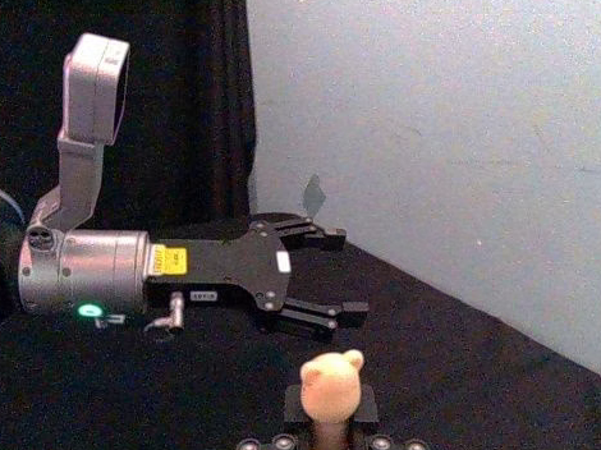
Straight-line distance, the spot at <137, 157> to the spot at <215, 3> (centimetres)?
It's about 31.0 centimetres.

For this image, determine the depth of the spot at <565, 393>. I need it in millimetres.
The spot at <565, 393> sits about 425 millimetres away.

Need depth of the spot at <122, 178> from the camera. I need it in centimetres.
I'd estimate 92.9 centimetres.

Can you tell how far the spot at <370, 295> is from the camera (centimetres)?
Somewhere near 59.9 centimetres.

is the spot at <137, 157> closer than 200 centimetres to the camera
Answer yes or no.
yes

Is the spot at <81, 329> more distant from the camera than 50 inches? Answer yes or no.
no

